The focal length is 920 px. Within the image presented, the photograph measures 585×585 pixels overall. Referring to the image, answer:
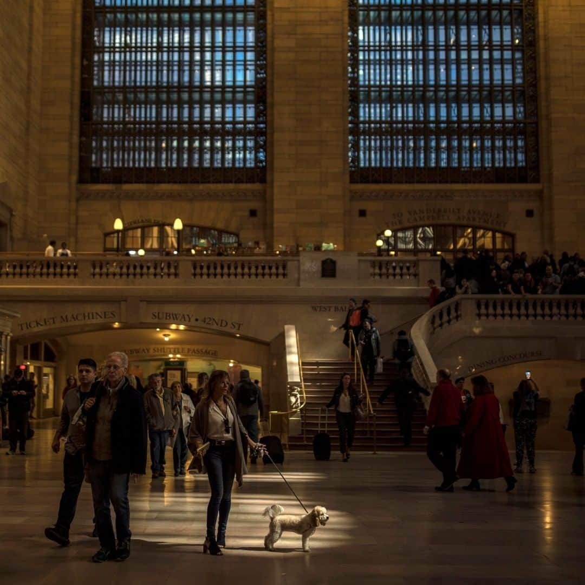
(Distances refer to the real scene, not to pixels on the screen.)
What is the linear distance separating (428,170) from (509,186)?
2775 mm

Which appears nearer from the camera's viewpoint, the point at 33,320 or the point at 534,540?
the point at 534,540

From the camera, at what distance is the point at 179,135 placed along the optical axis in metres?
31.5

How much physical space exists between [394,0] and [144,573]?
28487 mm

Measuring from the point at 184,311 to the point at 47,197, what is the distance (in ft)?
31.3

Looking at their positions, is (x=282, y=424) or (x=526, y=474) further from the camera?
(x=282, y=424)

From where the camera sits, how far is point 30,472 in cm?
1304

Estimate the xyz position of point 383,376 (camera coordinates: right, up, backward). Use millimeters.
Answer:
(2046, -1887, -20703)

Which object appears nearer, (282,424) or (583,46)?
(282,424)

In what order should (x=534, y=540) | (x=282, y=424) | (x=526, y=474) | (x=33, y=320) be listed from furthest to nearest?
(x=33, y=320), (x=282, y=424), (x=526, y=474), (x=534, y=540)

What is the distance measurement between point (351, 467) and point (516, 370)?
10.4 metres

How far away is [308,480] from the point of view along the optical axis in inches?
476

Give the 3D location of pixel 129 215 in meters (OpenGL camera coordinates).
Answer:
(-5.49, 2.58, -30.88)

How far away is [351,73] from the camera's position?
31.5 meters

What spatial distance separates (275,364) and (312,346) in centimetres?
105

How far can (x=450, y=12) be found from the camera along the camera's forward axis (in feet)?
104

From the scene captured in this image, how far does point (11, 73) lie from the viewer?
28.3 metres

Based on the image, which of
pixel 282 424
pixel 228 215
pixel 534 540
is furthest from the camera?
pixel 228 215

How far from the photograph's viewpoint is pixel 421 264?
23547 mm

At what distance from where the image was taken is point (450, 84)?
103ft

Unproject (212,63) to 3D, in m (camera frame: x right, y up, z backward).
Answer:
(-2.77, 7.93, -31.80)

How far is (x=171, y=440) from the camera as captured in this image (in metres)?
12.6

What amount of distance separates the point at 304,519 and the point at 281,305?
1651 centimetres
